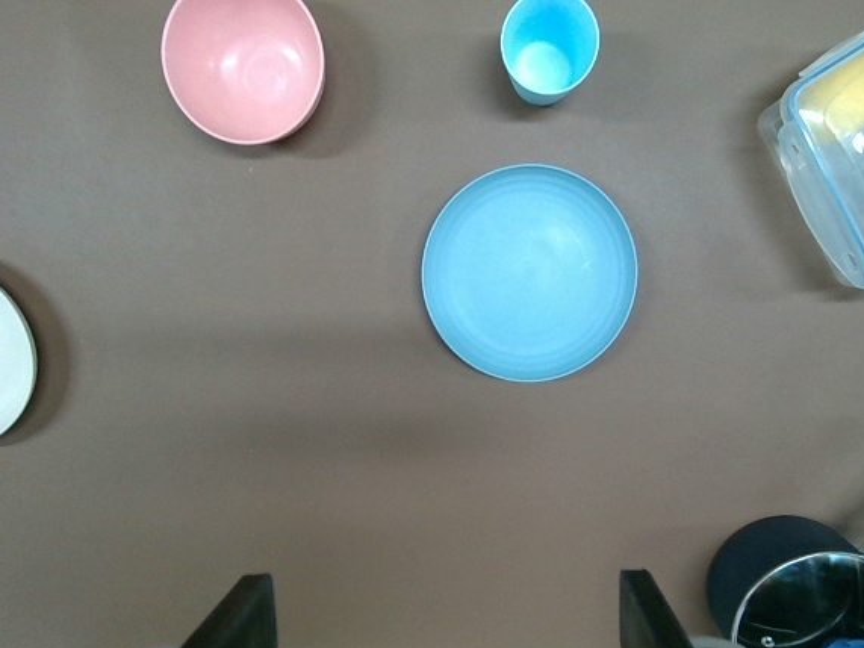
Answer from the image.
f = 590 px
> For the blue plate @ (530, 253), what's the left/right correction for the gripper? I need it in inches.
Just about 2.2 in to the right.
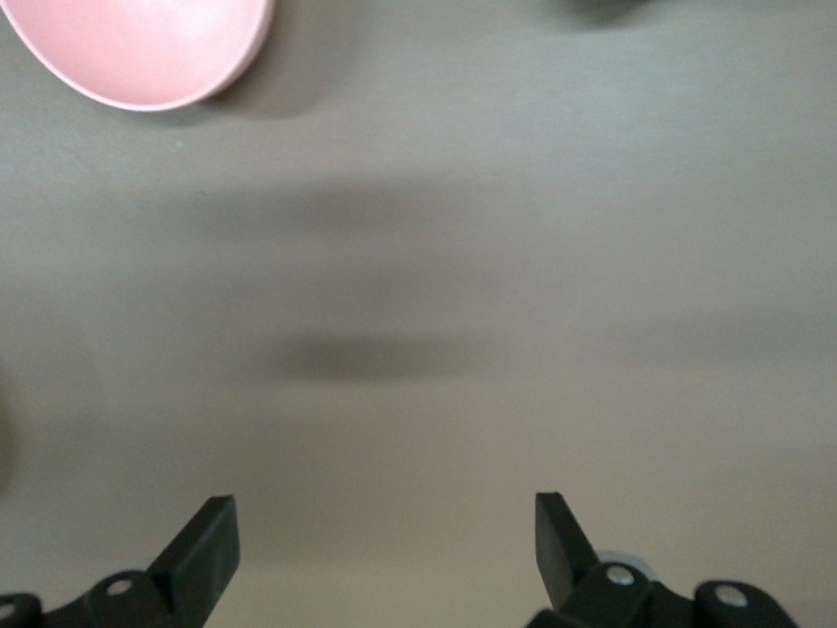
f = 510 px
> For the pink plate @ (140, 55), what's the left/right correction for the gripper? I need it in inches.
Just about 5.7 in to the left.
